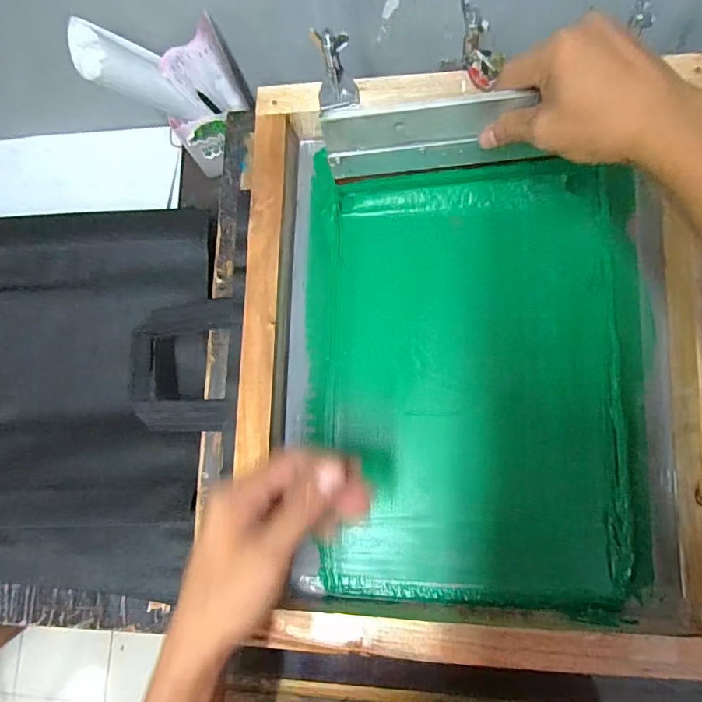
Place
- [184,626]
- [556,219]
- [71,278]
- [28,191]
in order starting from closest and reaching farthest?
[184,626] → [556,219] → [71,278] → [28,191]

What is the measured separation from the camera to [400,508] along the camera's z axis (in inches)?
15.61

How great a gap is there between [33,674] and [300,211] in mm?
1699

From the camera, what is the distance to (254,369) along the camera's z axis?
404mm

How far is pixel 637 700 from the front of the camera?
1.396 ft

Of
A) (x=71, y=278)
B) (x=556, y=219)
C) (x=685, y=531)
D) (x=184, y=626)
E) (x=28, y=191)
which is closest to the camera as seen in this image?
(x=184, y=626)

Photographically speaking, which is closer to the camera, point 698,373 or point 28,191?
point 698,373

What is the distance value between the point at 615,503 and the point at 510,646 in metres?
0.152

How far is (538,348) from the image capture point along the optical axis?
1.399 ft

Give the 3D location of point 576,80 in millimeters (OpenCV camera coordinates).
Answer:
(140, -164, 298)

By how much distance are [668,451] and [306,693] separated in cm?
38.6

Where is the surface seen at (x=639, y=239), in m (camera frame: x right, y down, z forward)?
(0.266, -0.099, 0.427)

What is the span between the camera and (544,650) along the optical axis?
0.319 metres

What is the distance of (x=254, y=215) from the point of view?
439 millimetres

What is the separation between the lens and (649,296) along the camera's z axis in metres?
0.415

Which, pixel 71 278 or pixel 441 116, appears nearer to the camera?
pixel 441 116

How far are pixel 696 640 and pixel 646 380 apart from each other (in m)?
0.207

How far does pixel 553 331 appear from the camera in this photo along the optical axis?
16.77 inches

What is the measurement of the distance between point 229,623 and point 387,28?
1.977 ft

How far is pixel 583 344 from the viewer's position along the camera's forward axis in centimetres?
41.6

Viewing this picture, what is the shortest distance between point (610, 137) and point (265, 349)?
0.964ft

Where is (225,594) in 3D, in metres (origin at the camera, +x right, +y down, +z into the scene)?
(-0.067, 0.132, 0.231)

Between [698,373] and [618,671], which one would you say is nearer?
[618,671]
